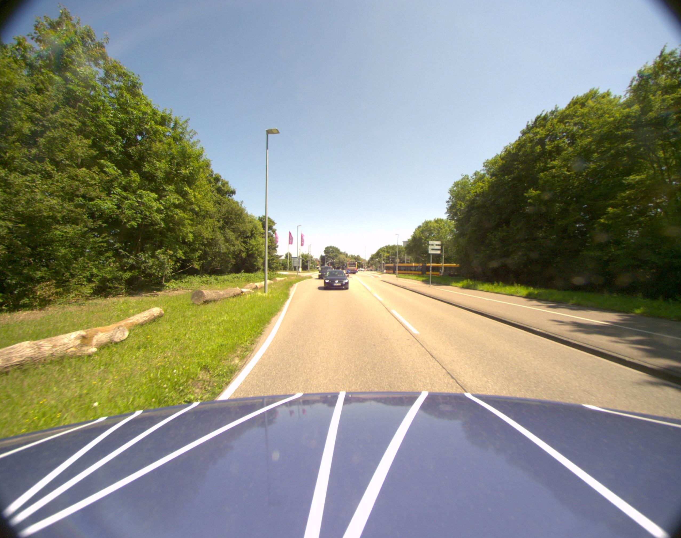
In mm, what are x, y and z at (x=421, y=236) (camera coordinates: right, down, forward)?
(26390, -10448, 79602)

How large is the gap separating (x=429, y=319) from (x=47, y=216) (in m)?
12.1

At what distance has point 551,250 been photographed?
18932 mm

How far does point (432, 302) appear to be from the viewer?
43.2ft

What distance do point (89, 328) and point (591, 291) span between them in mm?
26994

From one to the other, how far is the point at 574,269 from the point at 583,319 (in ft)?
40.8

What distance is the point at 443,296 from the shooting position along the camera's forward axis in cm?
1520

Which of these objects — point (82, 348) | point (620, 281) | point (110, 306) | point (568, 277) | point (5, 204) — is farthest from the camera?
point (568, 277)

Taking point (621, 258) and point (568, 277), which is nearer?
point (621, 258)

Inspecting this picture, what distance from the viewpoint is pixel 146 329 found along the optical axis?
6011 millimetres

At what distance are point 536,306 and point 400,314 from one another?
22.7 ft

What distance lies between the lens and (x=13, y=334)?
5.42 meters

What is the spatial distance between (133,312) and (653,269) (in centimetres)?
2443

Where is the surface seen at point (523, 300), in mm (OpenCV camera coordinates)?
(9660, 1652, 12759)

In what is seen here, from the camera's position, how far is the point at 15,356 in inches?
164

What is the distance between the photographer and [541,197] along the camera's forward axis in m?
17.7

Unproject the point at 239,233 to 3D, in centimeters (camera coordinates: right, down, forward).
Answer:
(-1112, -387, 2679)

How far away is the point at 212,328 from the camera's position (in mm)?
6125

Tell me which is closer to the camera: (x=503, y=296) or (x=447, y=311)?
(x=447, y=311)

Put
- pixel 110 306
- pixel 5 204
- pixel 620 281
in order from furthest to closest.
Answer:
pixel 620 281 > pixel 110 306 > pixel 5 204

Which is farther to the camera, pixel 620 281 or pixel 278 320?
pixel 620 281

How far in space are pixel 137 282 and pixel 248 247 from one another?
1296 centimetres

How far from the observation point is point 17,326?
6.27 metres
